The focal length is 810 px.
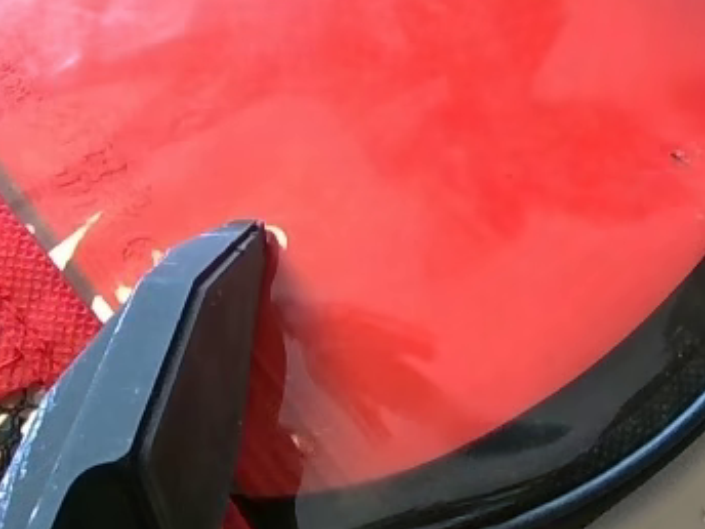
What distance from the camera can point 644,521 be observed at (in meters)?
0.11

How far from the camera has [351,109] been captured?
5.29 inches

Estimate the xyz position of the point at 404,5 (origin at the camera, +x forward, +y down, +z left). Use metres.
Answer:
(0.138, -0.045, -0.009)

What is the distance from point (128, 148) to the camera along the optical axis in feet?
0.45

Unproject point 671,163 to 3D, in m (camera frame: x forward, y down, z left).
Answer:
(0.126, -0.016, -0.052)

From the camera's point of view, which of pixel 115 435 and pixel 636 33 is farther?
pixel 636 33

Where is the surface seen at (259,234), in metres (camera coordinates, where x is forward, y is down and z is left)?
(0.121, -0.004, 0.014)

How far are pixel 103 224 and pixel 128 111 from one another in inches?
0.79

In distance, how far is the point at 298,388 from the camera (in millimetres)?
123

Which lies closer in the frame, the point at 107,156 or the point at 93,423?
the point at 93,423

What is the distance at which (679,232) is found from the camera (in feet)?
0.40

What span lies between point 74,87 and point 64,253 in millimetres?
30

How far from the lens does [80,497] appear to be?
7.6cm

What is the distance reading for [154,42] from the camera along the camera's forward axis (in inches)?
5.56

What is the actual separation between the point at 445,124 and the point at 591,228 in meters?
0.03

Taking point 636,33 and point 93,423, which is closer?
point 93,423

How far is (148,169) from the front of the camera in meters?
0.14

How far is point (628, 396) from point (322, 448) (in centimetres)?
4.5

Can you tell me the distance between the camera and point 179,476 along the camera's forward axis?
0.286 feet

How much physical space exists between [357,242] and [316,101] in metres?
0.03

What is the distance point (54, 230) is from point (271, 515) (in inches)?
2.24
